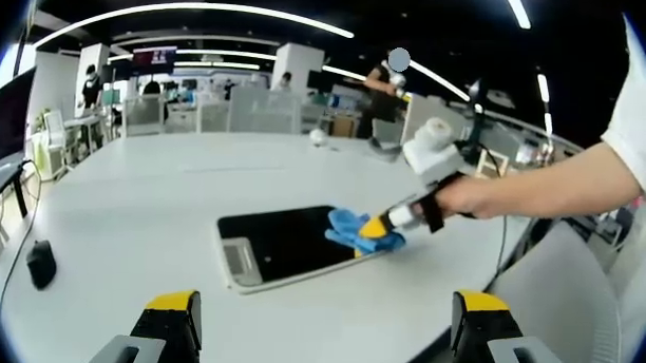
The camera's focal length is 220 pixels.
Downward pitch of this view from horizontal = 19°
